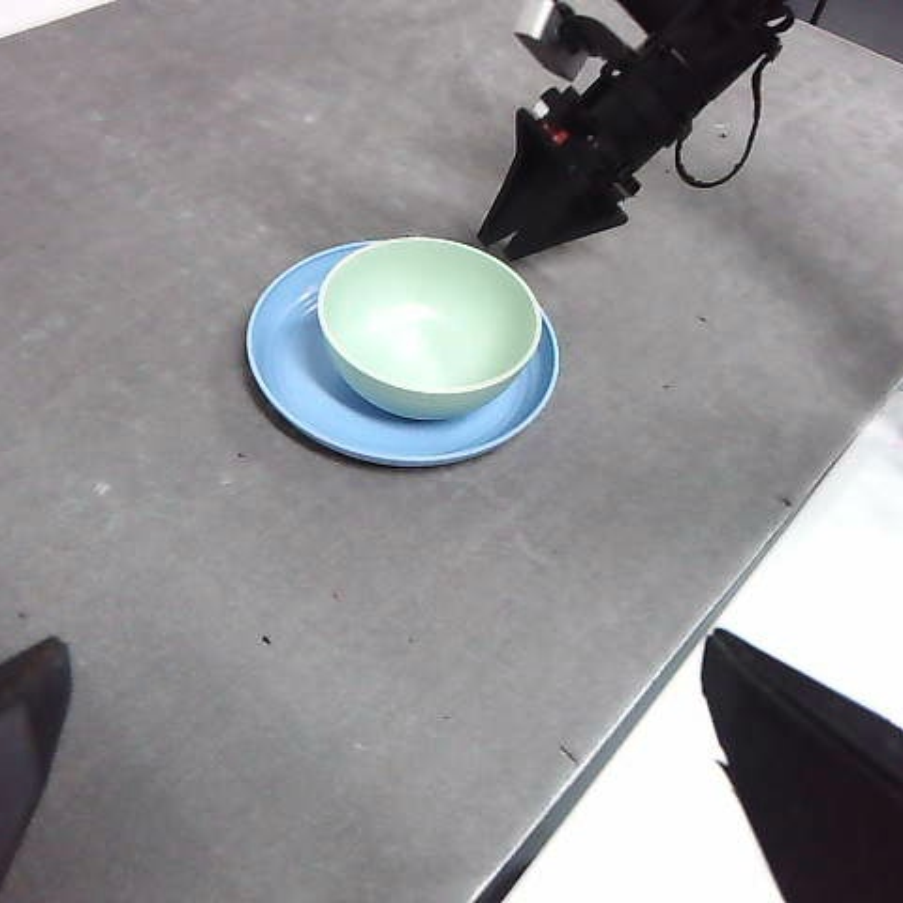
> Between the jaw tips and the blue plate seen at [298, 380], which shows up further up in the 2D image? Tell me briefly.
In the 2D image, the blue plate seen at [298, 380] appears further up.
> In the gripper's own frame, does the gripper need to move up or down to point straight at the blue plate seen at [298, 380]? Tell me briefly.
You'd move down.
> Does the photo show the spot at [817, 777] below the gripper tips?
Yes.
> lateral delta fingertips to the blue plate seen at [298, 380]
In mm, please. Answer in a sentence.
Seen from the wrist camera, the blue plate seen at [298, 380] is offset from the fingertips by 59 mm to the left.
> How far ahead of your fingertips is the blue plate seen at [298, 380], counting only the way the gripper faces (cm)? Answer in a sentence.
In the gripper's forward direction, the gap from the tips to the blue plate seen at [298, 380] measures 41.5 cm.
